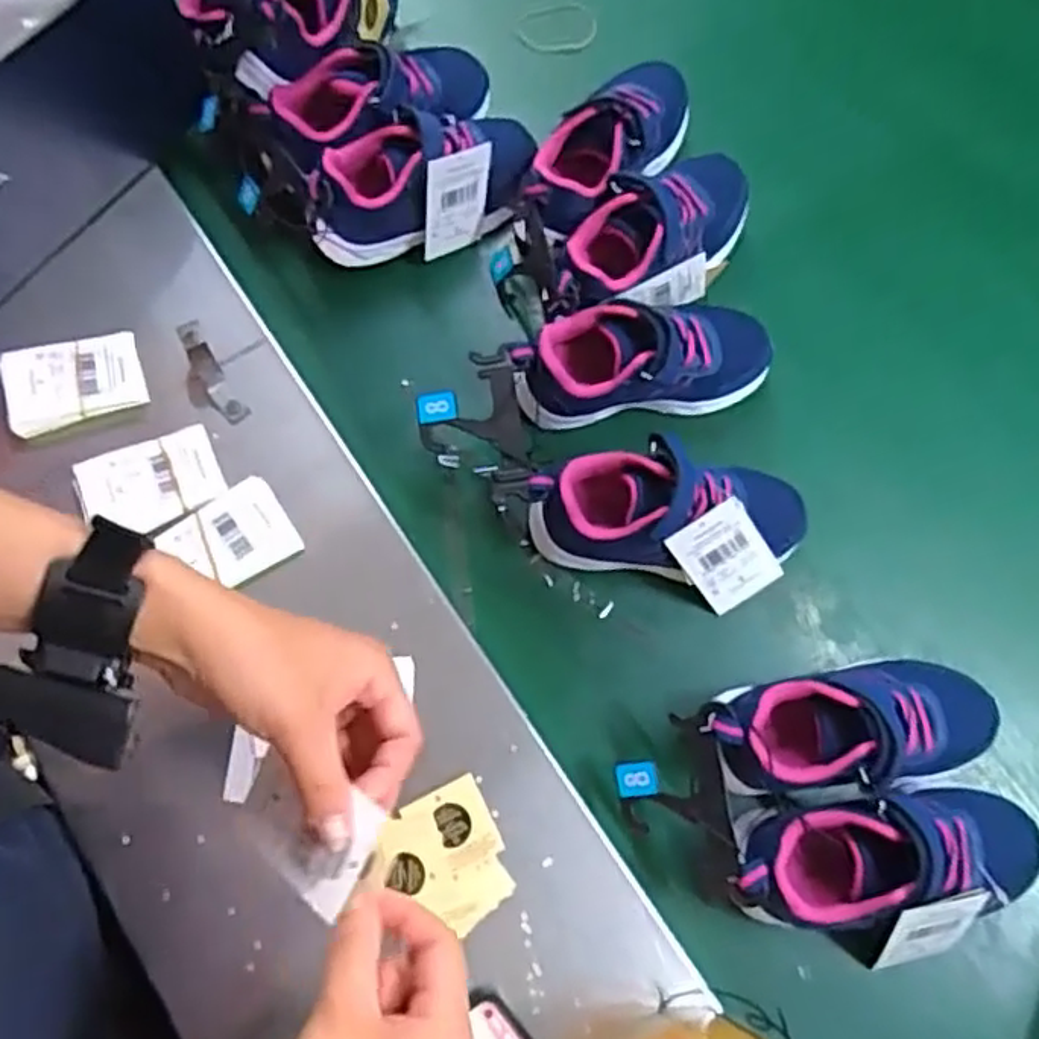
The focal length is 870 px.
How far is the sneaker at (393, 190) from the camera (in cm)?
59.2
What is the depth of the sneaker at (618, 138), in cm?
60.7
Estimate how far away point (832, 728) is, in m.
0.472
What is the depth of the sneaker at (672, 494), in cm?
53.5
